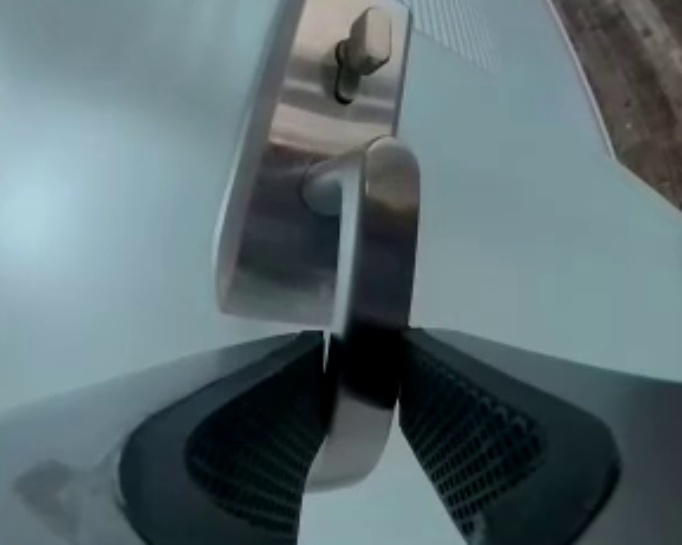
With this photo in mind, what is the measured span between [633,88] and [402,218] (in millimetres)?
1174

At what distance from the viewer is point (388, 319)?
10.1 cm

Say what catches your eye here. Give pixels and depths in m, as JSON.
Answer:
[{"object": "metal handle", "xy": [385, 220], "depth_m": 0.094}]

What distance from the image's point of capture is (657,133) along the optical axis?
2.349 feet

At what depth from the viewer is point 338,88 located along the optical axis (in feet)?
0.423

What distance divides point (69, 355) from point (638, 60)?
135.2 centimetres

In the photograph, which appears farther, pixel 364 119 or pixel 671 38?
pixel 671 38

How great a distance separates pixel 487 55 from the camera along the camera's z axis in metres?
0.593

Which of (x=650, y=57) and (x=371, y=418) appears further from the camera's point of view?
(x=650, y=57)

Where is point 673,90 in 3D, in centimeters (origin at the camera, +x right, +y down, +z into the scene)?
(91.8, -41.9, 66.1)

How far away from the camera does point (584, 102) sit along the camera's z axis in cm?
83.5

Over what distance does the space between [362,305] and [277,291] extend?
0.053 m

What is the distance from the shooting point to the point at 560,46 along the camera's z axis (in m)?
0.875

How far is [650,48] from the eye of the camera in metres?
0.697

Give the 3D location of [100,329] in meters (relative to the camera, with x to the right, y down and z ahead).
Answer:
(-0.162, 0.047, 0.228)

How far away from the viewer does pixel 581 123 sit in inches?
30.61

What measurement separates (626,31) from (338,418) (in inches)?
52.68
